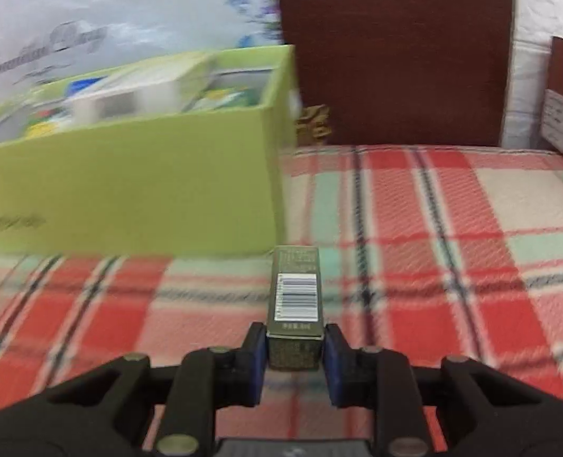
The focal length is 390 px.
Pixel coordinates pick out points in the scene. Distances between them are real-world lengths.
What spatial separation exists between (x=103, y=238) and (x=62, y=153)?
0.060 meters

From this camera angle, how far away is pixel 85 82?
27.6 cm

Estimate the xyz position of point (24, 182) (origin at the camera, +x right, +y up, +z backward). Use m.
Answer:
(-0.156, 0.029, -0.201)

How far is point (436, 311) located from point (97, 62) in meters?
0.340

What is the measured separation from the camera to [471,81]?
0.988 ft

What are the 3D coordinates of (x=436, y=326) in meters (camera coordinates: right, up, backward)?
(0.073, -0.046, -0.171)

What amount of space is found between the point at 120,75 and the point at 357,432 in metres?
0.234

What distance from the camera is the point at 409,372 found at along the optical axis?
8.4cm

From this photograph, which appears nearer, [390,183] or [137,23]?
[390,183]

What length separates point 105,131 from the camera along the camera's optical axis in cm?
17.8

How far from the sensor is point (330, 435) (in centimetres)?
13.6

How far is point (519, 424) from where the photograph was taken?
2.14 inches

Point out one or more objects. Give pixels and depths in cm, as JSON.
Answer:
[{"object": "small olive-green carton", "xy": [296, 304], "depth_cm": 13.8}, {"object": "plaid tablecloth", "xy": [476, 274], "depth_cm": 19.4}, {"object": "green box", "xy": [122, 190], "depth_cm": 20.0}]

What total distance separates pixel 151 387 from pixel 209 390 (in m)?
0.021

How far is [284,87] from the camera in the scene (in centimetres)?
23.8

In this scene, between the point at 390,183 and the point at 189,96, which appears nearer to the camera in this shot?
the point at 189,96

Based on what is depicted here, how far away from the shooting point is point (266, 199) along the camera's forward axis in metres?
0.197

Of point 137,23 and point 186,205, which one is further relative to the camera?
point 137,23
